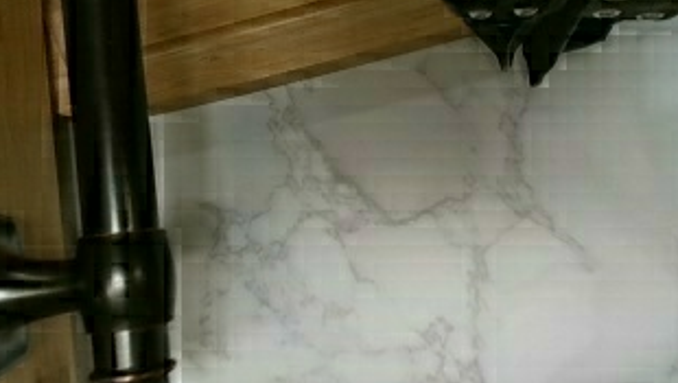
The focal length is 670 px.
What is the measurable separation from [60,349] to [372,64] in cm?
16.5

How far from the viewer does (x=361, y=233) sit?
0.29 m

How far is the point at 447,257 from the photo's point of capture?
0.28 metres

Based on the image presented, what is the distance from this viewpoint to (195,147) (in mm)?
297

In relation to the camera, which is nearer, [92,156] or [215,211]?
[92,156]

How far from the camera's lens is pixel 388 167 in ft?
0.94

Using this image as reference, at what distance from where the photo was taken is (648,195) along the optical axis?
27.0 cm

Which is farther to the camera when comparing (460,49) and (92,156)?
(460,49)

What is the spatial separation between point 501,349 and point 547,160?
0.08m

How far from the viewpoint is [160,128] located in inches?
11.78

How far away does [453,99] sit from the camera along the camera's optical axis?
282 millimetres

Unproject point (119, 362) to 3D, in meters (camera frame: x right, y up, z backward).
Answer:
(-0.062, -0.049, -0.200)

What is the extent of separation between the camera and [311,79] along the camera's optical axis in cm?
29.1

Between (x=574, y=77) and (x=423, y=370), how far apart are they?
138 millimetres

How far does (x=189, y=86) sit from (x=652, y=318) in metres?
0.21

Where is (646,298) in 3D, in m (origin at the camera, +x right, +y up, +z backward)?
(0.126, -0.044, -0.269)

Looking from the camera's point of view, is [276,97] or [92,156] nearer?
[92,156]

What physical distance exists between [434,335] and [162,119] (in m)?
0.15

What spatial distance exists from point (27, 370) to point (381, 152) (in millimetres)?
153

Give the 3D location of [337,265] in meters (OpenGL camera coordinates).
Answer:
(0.000, -0.032, -0.287)

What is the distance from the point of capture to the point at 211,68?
0.28 meters
